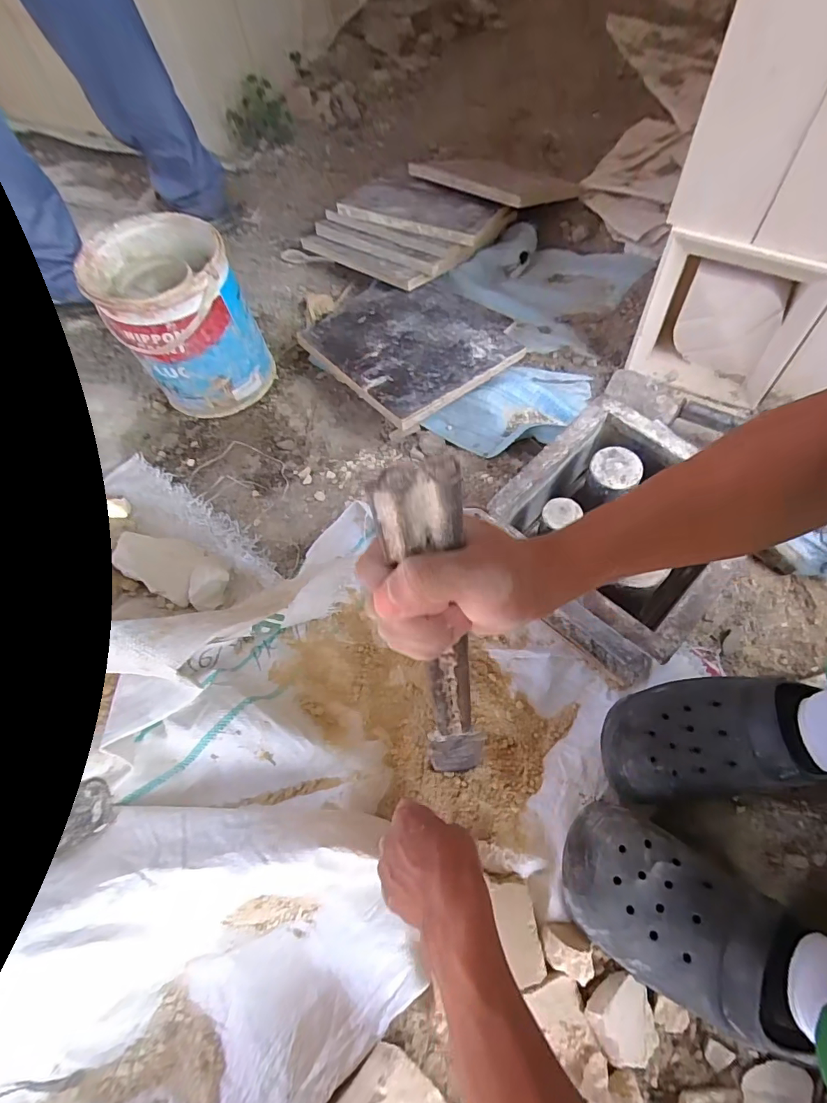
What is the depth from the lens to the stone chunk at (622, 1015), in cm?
41.4
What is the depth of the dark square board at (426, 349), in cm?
74.2
